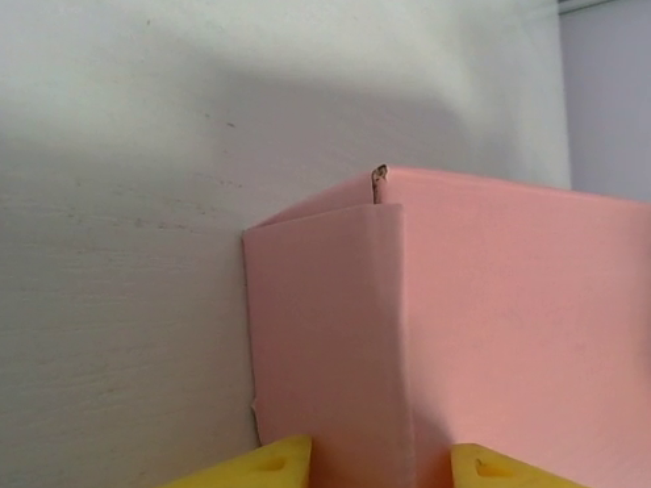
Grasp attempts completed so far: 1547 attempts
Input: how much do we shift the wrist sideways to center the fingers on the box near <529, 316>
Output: Right by 3 cm.
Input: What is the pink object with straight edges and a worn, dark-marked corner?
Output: It is a box that looks like it's made of cardboard.
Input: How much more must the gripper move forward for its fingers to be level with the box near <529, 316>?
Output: 3 cm.
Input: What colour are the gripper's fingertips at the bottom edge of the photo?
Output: The gripper's fingertips are yellow.
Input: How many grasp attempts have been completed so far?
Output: 1547 attempts
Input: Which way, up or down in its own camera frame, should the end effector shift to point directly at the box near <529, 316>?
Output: Up.
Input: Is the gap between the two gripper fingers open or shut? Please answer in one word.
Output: Open
